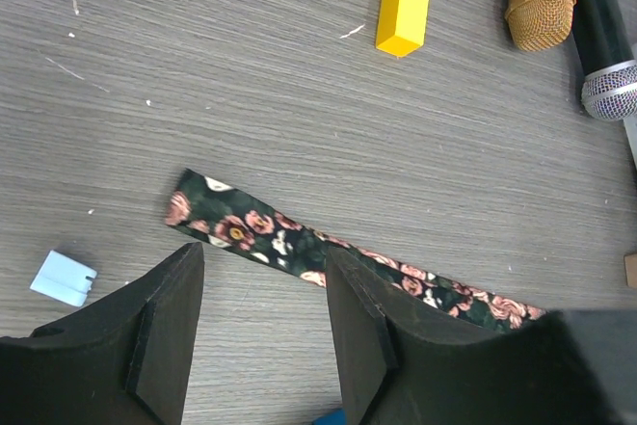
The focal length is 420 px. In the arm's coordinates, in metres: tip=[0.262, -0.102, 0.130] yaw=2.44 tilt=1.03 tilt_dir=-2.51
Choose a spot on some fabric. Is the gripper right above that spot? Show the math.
Fabric: at (217, 214)
Spot straight below the gripper: (193, 252)
Error right in the picture: about 0.008 m
Error up in the picture: about 0.021 m
Picture right, in the arm's axes = (cos(yaw), sin(yaw)) = (cos(2.44), sin(2.44)) = (-0.764, 0.645)
Picture up, in the arm's axes = (-sin(yaw), cos(yaw)) = (-0.645, -0.764)
Move = error right * picture right + error up * picture up = 0.008 * (-0.764, 0.645) + 0.021 * (-0.645, -0.764) = (-0.020, -0.011) m
Goal = tip + move = (0.262, -0.102) + (-0.020, -0.011) = (0.242, -0.113) m
Distance to move = sqrt((-0.020)^2 + (-0.011)^2) = 0.023 m
Lined up (within 0.02 m)? 0.023 >= 0.02, so no
